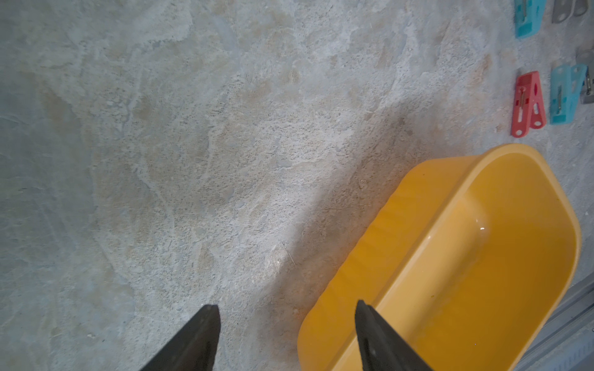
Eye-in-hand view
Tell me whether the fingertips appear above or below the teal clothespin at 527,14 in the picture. below
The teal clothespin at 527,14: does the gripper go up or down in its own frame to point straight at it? up
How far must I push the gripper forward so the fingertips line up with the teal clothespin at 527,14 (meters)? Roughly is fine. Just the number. 0.18
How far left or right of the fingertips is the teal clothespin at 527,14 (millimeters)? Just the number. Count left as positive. -217
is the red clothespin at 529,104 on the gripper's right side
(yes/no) yes
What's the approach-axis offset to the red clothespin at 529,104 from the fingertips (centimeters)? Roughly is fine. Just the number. 16
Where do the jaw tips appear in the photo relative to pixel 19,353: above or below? above
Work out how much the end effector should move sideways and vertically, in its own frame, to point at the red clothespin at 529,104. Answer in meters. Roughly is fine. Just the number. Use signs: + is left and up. [-0.23, 0.07]
